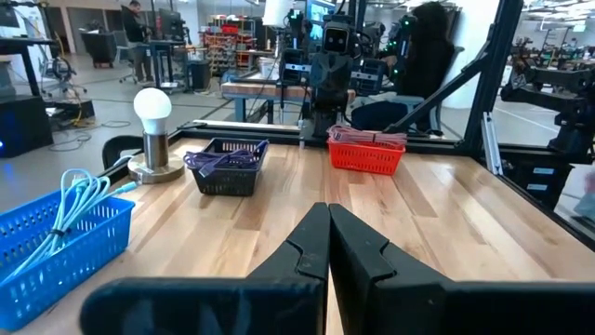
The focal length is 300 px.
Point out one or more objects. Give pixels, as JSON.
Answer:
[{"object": "purple cable", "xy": [223, 160]}, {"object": "light blue cable", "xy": [75, 201]}]

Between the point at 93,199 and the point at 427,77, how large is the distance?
1971mm

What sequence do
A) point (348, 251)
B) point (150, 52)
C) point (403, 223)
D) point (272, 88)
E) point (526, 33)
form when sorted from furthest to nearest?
point (150, 52) > point (526, 33) > point (272, 88) > point (403, 223) > point (348, 251)

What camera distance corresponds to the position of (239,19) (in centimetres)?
442.1

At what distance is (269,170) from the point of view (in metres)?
0.605

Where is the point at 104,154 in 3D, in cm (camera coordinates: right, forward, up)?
(-39.2, 60.1, 3.3)

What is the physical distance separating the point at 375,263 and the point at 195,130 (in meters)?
0.780

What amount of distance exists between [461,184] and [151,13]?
4973 mm

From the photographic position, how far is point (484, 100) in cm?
69.3

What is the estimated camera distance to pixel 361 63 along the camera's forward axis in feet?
1.897

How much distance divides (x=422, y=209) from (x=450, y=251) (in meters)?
0.109

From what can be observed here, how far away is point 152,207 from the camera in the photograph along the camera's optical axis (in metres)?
0.452

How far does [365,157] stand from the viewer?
24.18 inches

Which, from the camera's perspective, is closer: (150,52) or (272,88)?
(272,88)

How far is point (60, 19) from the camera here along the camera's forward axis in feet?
14.530

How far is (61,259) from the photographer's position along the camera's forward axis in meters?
0.278

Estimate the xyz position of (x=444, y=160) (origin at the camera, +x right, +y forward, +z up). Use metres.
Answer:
(0.349, 0.721, 0.024)
